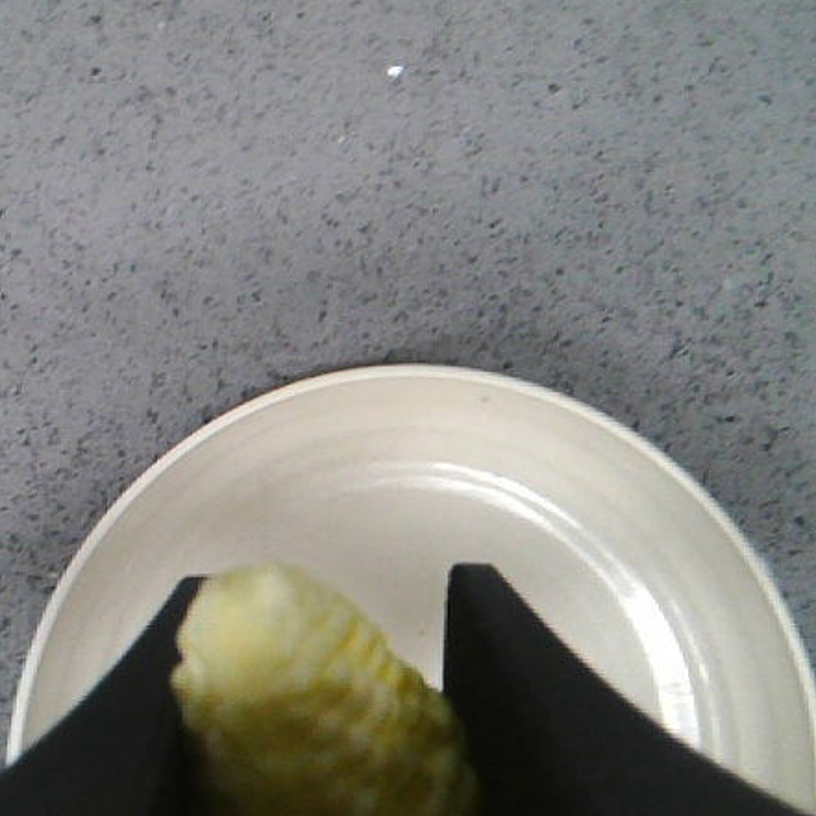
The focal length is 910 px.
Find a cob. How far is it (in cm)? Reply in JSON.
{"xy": [319, 720], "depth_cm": 8.8}
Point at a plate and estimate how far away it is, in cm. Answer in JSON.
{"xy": [557, 498], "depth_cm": 24.6}
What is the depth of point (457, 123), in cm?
28.2
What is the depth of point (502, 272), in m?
0.272
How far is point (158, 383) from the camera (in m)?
0.267
